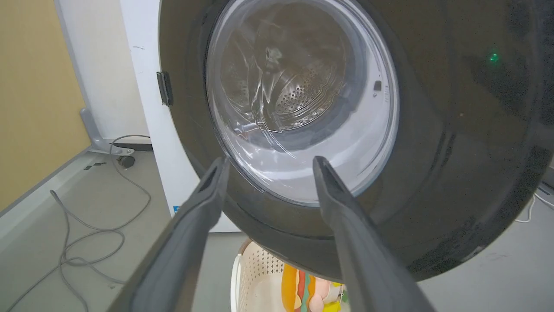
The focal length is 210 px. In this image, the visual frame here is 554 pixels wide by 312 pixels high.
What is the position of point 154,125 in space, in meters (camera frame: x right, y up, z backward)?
(-0.262, 0.053, -0.456)

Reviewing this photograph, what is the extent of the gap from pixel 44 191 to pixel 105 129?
368mm

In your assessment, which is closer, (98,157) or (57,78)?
(57,78)

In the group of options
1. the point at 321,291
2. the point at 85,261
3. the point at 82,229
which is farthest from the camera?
the point at 82,229

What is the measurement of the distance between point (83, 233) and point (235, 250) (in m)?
0.505

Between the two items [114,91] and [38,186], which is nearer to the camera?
[38,186]

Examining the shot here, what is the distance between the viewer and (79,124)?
2.944 feet

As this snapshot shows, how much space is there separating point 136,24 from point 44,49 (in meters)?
0.696

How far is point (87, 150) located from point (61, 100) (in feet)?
0.827

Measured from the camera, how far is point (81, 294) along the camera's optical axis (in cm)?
50.4

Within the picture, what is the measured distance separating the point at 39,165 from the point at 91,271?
0.480 meters

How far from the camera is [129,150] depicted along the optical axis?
1002mm

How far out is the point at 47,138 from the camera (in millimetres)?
752

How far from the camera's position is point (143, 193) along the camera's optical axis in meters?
0.833

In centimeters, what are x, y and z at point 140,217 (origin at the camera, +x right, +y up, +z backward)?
(-46.8, -23.8, -72.7)

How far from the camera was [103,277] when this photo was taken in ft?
1.786

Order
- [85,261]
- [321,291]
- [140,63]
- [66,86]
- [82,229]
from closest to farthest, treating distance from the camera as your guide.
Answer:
[140,63], [321,291], [85,261], [82,229], [66,86]

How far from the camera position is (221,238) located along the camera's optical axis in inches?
26.00

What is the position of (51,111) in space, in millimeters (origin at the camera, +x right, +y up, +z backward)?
(-850, 145, -760)

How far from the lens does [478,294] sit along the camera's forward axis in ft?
1.772

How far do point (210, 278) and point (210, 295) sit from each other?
44 mm

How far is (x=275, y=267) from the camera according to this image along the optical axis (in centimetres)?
55.3

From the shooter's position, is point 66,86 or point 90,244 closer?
point 90,244
